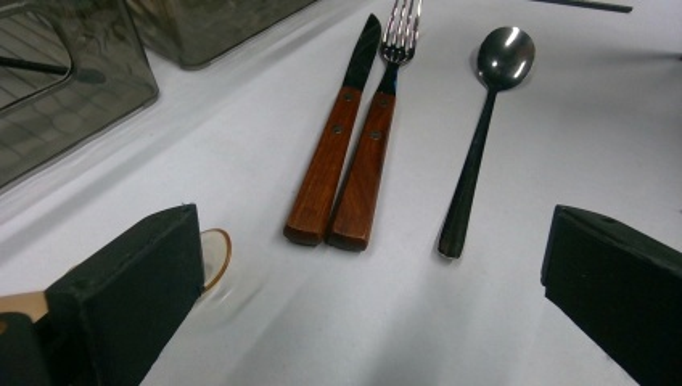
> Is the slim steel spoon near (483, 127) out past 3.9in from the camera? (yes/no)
Yes.
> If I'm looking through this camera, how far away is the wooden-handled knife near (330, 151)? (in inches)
The wooden-handled knife near (330, 151) sits about 6.3in away.
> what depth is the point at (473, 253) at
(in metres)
Roughly 0.145m from the viewpoint.
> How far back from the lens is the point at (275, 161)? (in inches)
6.6in, roughly.
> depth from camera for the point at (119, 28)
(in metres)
0.154m from the camera.
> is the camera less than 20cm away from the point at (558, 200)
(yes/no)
Yes.
